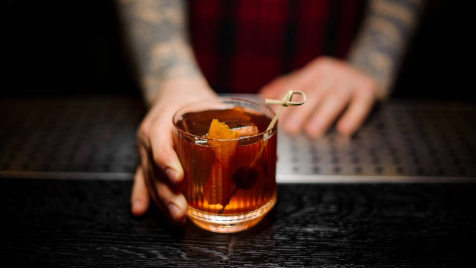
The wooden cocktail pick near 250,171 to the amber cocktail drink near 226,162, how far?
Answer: 2.1 cm
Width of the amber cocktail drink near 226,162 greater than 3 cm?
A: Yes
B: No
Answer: A
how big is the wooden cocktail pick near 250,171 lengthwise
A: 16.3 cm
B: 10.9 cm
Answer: B
